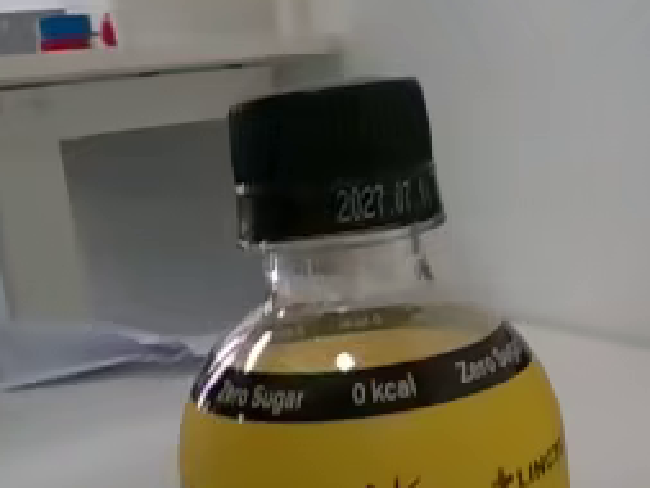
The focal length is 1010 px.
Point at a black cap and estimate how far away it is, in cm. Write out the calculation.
Location: (350, 157)
Opposite edges: (235, 170), (429, 149)
Size in the image = √((429 − 235)² + (170 − 149)²) = 195 px
Real size ≈ 2.8 cm
Distance = focal length × real size / size in the image = 1010 × 2.8 / 195 = 14.5 cm
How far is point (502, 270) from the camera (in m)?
0.869
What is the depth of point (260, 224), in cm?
14.4
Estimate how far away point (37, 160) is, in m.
0.948
